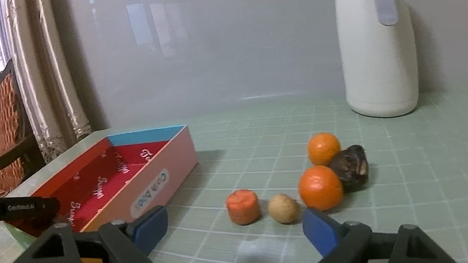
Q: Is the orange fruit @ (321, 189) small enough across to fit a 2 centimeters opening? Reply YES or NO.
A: NO
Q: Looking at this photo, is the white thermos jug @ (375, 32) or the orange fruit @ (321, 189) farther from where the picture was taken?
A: the white thermos jug
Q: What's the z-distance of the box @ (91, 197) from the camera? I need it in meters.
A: 0.342 meters
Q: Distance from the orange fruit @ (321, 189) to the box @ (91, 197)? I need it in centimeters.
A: 32.1 centimeters
